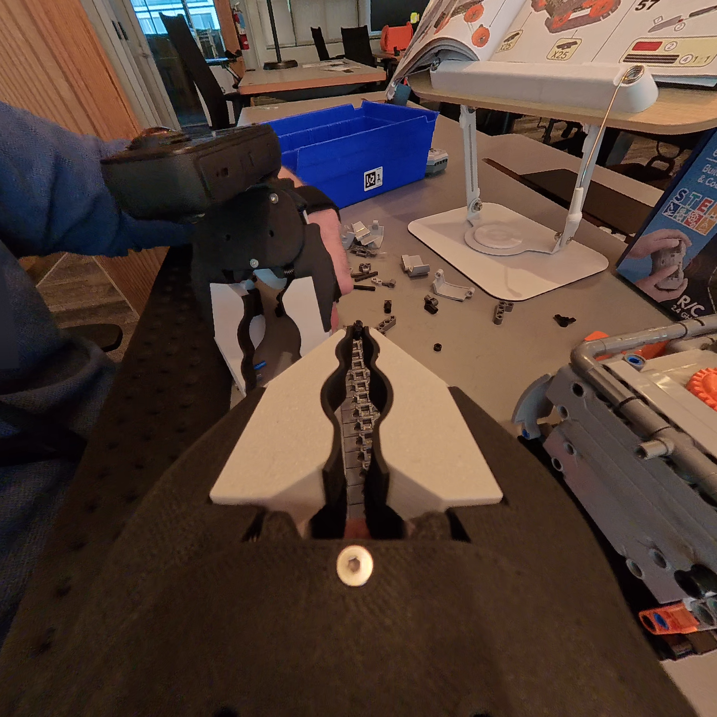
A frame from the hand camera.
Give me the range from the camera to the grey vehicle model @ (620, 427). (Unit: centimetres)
11.3 centimeters
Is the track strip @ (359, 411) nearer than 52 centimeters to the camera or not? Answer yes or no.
yes
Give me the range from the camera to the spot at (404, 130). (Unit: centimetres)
49.0 centimeters
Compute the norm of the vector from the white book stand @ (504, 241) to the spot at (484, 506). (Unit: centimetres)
41.1 centimeters
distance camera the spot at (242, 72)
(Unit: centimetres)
363.6 centimeters
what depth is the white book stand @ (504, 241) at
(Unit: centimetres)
39.1 centimeters
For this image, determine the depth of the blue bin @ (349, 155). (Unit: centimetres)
46.1 centimeters
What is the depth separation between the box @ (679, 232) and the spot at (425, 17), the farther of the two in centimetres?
8.7 centimeters
